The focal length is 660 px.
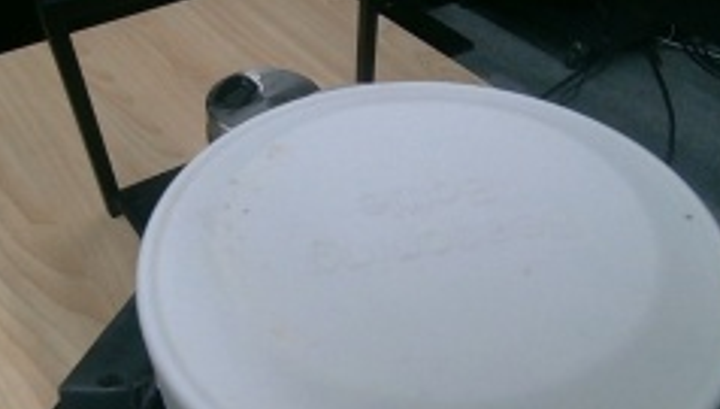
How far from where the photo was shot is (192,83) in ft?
1.709

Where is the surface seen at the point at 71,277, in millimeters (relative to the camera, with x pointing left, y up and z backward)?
(165, -42, -368)

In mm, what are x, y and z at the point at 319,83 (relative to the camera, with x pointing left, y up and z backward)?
(33, 94, -530)

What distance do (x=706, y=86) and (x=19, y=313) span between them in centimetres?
188.8

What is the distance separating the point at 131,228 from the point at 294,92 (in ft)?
0.528

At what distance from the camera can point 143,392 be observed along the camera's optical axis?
6.9 centimetres

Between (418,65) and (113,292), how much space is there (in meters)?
0.315

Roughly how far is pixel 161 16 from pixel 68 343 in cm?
35.9

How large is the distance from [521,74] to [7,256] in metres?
1.622

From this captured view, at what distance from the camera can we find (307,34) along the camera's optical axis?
0.586 metres

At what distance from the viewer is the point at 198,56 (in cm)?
55.2

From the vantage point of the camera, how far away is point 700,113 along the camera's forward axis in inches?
68.01

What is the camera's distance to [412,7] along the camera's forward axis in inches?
74.96

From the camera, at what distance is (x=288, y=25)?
59.6 centimetres

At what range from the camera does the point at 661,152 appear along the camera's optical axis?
1589 millimetres

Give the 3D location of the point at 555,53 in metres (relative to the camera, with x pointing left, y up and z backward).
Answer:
(-0.539, 0.414, -1.894)

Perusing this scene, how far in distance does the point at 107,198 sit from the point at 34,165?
8.4 cm

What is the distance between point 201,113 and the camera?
492 mm
